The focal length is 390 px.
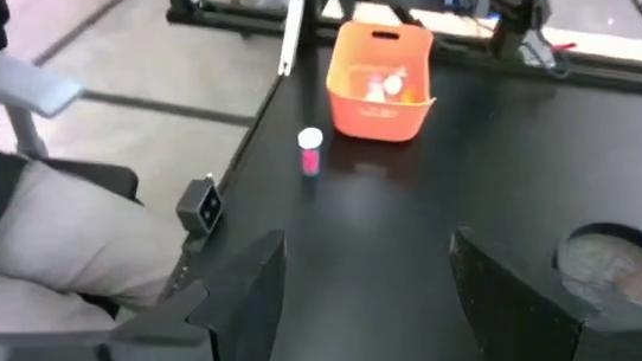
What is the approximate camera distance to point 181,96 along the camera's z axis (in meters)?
1.99

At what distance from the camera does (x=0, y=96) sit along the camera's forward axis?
2.562 feet

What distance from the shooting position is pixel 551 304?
62 mm

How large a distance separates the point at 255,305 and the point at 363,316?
325 millimetres

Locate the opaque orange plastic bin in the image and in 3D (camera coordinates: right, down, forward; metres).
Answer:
(379, 82), at (0.096, -0.159, 0.620)

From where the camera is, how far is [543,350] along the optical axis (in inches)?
2.53

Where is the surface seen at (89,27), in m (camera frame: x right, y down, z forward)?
(-1.432, -0.947, 2.441)

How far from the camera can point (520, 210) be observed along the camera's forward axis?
467mm

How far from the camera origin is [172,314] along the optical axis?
2.51 inches

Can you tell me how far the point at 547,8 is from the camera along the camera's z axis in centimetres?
58.4

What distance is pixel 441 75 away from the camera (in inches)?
25.94

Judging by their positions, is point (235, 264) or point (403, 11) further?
point (403, 11)

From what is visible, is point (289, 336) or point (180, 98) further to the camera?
point (180, 98)

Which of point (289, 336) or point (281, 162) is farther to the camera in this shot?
point (281, 162)

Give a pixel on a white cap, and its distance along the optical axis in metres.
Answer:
(309, 136), 0.463 metres

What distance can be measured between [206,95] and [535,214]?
181.6 cm

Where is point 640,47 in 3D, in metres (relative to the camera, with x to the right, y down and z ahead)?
(0.621, -0.258, 0.714)

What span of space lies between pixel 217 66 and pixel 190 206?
6.316 ft

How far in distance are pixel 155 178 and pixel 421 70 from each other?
1.34 metres
